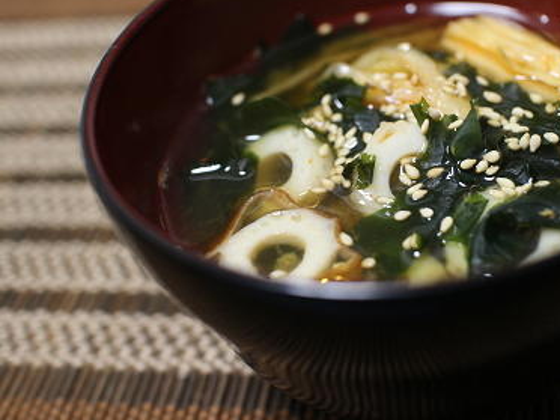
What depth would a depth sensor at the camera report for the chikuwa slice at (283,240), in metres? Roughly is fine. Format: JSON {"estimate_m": 0.22}
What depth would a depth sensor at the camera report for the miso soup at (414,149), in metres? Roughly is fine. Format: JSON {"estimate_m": 0.23}
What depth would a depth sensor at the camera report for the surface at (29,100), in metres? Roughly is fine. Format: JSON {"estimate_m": 0.31}
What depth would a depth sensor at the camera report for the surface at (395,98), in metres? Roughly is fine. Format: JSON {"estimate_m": 0.24}
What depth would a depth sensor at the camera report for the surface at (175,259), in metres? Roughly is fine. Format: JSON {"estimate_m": 0.18}
